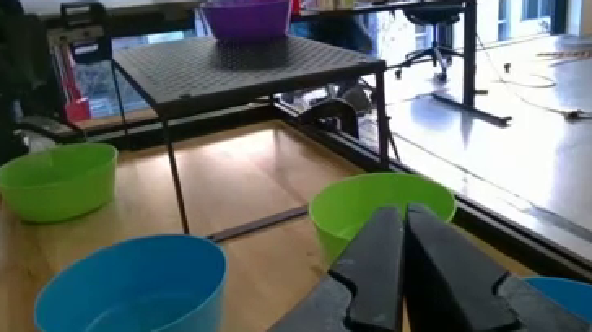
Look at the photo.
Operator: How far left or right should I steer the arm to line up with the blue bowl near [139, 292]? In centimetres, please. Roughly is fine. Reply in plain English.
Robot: For the blue bowl near [139, 292]: 17 cm to the left.
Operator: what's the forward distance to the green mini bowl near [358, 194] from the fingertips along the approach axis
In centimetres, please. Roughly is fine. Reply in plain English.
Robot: 34 cm.
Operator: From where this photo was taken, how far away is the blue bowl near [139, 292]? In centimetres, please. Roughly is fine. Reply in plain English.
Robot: The camera is 40 cm from the blue bowl near [139, 292].
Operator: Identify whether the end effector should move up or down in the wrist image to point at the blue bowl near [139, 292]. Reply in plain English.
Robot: It has to go down to point at the blue bowl near [139, 292].
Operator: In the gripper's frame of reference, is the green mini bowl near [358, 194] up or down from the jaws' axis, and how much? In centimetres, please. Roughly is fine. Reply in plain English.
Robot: In the gripper's own frame, the vertical correction needed to align with the green mini bowl near [358, 194] is 16 cm down.
